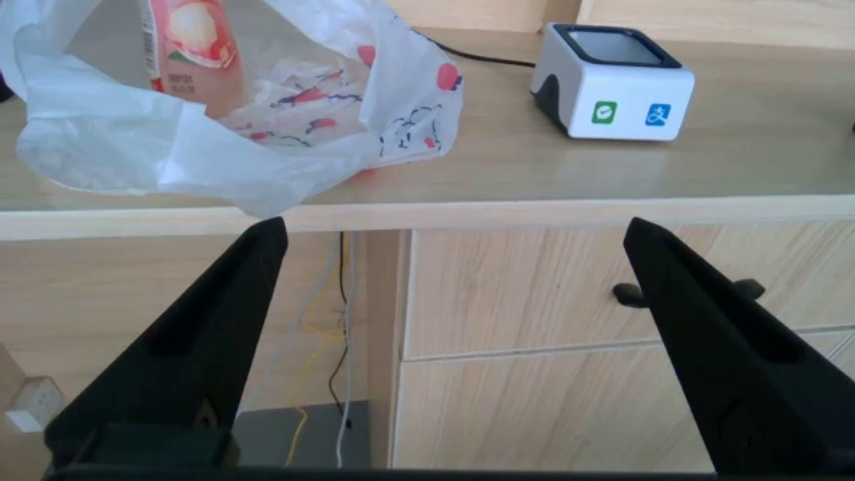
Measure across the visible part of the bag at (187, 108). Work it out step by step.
Actual size ≈ 24.7 cm
Edges: (28, 108), (461, 108)
Size in the image = 461 − 28 = 433 px
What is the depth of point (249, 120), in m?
0.353
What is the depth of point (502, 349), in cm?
41.5
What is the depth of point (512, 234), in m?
0.337
